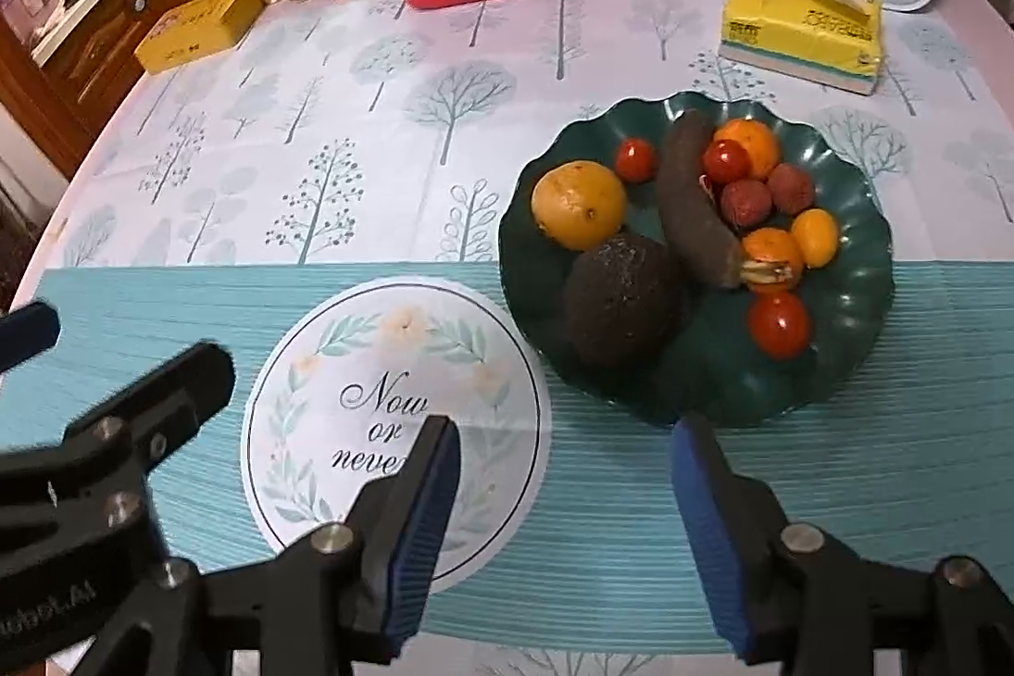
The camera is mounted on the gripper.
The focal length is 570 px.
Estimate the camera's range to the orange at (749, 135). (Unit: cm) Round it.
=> Around 34cm.
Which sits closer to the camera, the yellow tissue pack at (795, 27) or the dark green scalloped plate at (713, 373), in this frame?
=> The dark green scalloped plate is in front.
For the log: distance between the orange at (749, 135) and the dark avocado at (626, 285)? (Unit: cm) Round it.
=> 14cm or so.
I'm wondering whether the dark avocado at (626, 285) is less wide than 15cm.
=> yes
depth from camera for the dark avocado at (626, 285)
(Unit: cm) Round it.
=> Somewhere near 28cm.
